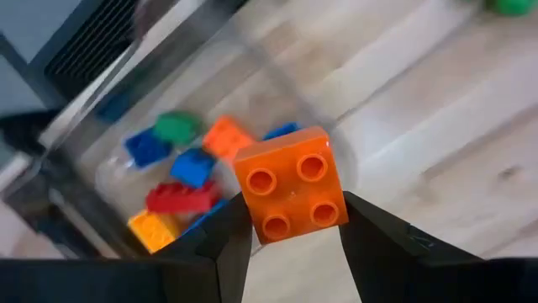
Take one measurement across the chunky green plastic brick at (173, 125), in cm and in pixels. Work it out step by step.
Physical size ≈ 3.7 cm
Endpoints: (157, 120), (197, 134)
Apparent size = √((197 - 157)² + (134 - 120)²) = 42 px
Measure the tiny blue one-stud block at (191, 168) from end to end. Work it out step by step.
Physical size ≈ 3.6 cm
Endpoints: (183, 183), (203, 150)
Apparent size = √((203 - 183)² + (183 - 150)²) = 39 px
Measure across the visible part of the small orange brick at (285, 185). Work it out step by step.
Physical size ≈ 3.1 cm
Endpoints: (244, 197), (337, 172)
Apparent size = √((337 - 244)² + (197 - 172)²) = 96 px
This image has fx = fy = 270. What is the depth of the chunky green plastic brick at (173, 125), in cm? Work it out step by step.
Distance from the camera = focal length · physical size / apparent size = 270 · 3.7 / 42 = 23.8 cm
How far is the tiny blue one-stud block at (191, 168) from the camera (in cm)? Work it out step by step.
Distance from the camera = focal length · physical size / apparent size = 270 · 3.6 / 39 = 24.9 cm
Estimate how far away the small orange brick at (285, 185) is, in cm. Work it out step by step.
Distance from the camera = focal length · physical size / apparent size = 270 · 3.1 / 96 = 8.7 cm
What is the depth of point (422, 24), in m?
0.237
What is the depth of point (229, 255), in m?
0.071
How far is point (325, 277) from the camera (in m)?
0.310
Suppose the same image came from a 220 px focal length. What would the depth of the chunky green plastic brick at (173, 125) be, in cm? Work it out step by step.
Distance from the camera = focal length · physical size / apparent size = 220 · 3.7 / 42 = 19.4 cm
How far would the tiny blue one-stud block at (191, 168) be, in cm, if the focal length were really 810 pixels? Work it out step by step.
Distance from the camera = focal length · physical size / apparent size = 810 · 3.6 / 39 = 74.8 cm
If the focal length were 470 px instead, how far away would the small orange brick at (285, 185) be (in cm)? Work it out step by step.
Distance from the camera = focal length · physical size / apparent size = 470 · 3.1 / 96 = 15.2 cm
